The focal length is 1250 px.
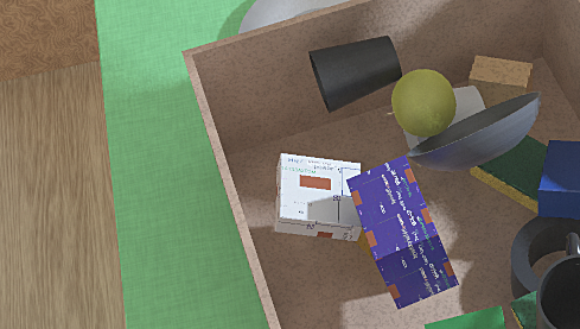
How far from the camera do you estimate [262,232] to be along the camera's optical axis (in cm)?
132.8

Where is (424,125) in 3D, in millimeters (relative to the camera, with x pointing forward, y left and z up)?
(1240, -133, 39)

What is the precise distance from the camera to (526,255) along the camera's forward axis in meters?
1.205

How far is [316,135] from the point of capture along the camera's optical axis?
4.591 feet

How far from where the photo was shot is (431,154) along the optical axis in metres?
1.185

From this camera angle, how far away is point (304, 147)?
1.391 metres

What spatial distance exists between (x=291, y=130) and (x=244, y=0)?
0.764ft

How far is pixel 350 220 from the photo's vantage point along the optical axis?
120.5cm

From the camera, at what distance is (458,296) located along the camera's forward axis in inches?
49.00

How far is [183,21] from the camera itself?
1545 mm

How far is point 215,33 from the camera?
1525 mm

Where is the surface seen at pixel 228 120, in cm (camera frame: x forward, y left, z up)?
(135.8, 6.7, 4.7)

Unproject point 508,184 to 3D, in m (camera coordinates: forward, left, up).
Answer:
(1.292, -0.227, -0.021)
